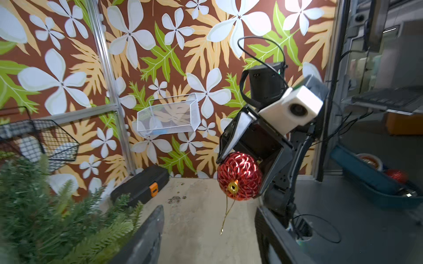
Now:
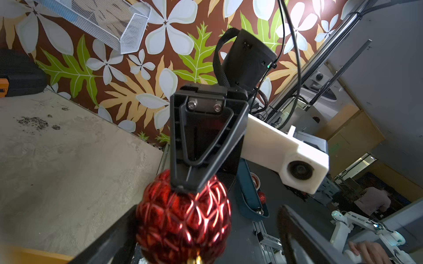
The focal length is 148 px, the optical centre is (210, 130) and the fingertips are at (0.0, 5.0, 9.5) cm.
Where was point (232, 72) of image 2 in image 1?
[258, 94]
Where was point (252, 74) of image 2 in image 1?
[271, 87]
